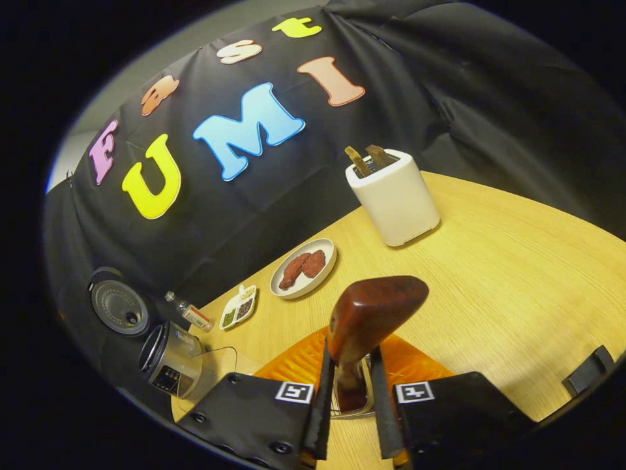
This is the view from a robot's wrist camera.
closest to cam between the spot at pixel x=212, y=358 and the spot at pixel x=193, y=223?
the spot at pixel x=212, y=358

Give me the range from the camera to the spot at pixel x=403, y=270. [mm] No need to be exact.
about 320 millimeters

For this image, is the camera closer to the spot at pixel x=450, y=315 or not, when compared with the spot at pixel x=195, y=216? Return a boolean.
true

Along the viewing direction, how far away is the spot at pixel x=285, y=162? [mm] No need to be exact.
about 719 millimeters

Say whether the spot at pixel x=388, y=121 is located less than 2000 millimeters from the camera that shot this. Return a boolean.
true

